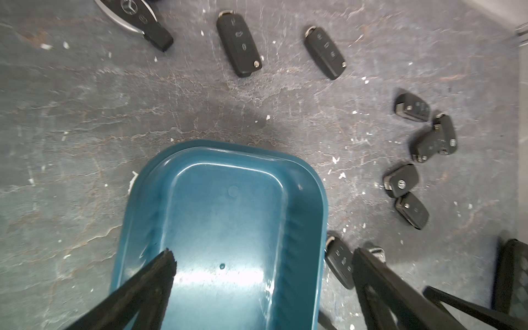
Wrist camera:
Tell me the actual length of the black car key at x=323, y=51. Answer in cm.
Approximately 7.0 centimeters.
